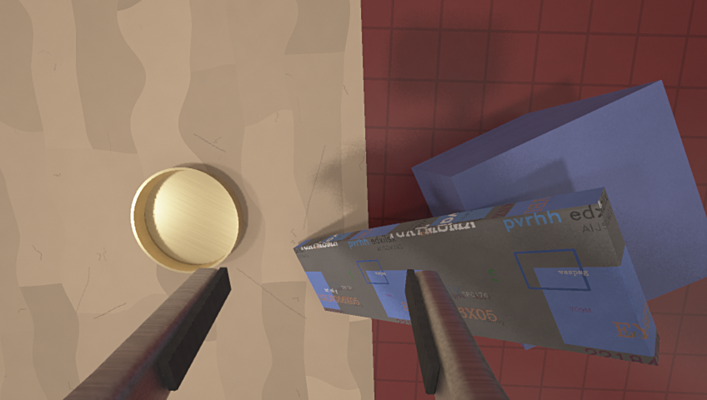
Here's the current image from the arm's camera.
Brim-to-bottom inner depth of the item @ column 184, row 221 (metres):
0.008
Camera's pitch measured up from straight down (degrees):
8
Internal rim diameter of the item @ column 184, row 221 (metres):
0.062
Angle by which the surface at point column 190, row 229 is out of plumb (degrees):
90
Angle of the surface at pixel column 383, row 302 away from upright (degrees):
44
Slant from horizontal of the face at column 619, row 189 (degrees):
0
